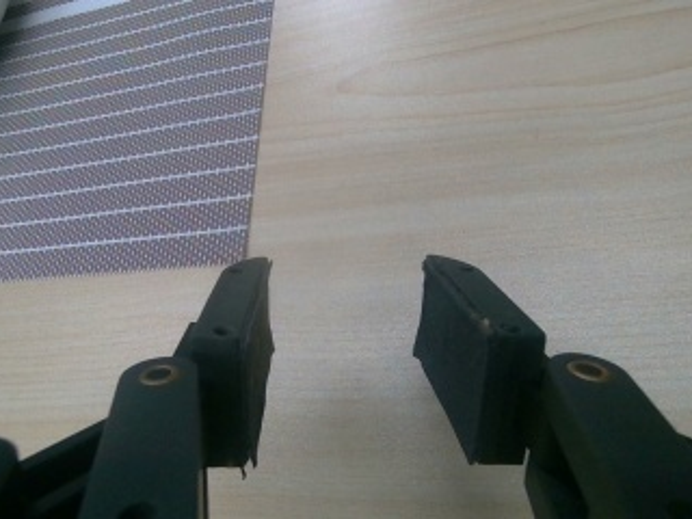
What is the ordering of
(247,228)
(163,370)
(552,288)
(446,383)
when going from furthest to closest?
(247,228)
(552,288)
(446,383)
(163,370)

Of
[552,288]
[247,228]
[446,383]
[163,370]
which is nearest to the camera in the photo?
[163,370]

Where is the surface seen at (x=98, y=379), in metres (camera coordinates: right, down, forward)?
(-0.083, 0.040, 0.151)

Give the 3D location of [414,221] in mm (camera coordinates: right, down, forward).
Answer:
(22, -12, 156)

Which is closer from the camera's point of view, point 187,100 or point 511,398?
point 511,398

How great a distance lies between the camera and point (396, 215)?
0.518ft

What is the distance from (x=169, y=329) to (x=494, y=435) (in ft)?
0.370

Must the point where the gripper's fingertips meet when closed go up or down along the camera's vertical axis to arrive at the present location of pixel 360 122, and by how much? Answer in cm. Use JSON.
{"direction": "up", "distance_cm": 5.7}

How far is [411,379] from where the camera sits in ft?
0.447

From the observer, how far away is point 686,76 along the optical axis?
161mm

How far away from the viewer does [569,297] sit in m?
0.139

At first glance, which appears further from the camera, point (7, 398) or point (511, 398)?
point (7, 398)

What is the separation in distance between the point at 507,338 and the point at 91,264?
0.154 metres

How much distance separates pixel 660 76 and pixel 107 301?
203mm

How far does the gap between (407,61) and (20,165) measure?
0.172 metres

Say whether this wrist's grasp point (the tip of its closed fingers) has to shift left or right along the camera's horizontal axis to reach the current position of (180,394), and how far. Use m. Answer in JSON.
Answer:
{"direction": "left", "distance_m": 0.021}

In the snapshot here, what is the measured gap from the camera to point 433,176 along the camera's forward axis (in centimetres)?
16.2

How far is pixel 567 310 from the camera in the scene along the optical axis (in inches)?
5.42

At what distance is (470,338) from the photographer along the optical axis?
0.079 metres

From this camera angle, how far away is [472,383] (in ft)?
0.259

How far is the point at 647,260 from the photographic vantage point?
140 millimetres

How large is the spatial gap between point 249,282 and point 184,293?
0.077 meters

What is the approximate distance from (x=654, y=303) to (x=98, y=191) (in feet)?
0.638

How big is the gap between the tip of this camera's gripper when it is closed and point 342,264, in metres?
0.041

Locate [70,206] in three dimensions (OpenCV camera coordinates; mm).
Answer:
(-113, -22, 182)

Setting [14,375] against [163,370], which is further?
[14,375]

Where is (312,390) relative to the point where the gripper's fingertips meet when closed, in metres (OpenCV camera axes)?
(-0.009, 0.032, 0.026)
